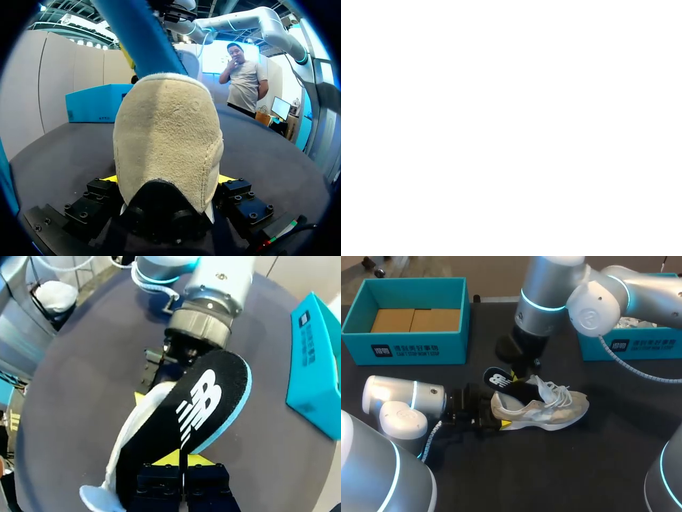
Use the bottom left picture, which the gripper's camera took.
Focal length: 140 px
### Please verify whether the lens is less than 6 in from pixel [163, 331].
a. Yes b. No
b.

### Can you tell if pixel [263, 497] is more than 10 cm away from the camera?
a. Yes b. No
a.

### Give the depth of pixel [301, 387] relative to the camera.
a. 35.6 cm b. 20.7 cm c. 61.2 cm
b.

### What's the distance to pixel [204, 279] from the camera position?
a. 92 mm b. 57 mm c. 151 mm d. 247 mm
c.

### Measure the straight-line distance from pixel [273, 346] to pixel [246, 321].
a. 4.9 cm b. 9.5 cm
b.

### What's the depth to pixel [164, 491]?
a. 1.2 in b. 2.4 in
b.

